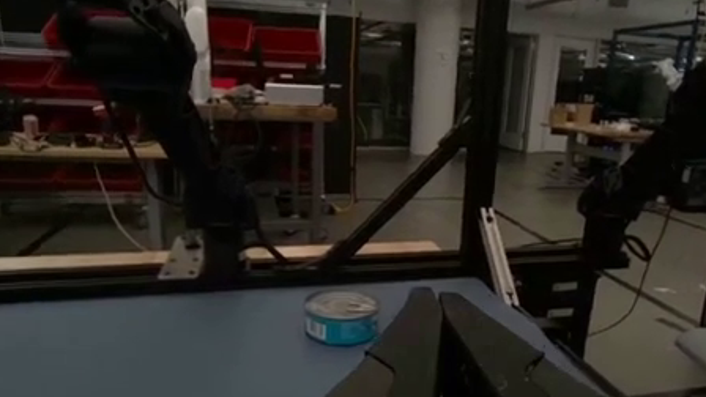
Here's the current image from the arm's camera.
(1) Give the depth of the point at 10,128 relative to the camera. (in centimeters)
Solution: 289.0 centimeters.
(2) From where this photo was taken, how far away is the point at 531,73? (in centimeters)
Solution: 522.2 centimeters.
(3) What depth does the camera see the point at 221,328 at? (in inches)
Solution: 23.0 inches.
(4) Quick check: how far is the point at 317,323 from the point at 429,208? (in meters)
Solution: 3.420 meters.
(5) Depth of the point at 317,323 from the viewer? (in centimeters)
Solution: 55.3 centimeters.
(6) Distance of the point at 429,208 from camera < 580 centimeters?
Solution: Yes.
